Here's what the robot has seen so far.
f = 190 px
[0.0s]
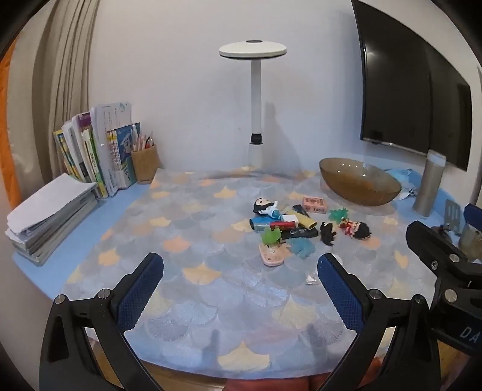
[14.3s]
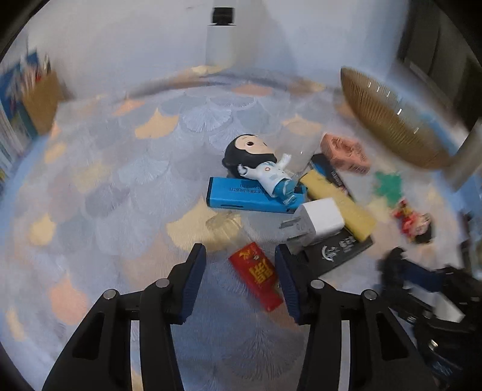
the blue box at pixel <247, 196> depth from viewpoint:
5.5 in.
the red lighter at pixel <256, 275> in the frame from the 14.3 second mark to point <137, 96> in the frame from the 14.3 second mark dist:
11.1 in.
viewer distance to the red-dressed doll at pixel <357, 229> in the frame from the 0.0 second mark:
11.9 in.
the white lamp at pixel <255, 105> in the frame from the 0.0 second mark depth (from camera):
18.3 in.
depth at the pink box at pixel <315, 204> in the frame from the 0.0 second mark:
15.6 in.
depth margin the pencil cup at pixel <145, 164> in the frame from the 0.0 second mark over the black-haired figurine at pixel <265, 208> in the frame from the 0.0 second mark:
6.7 in.
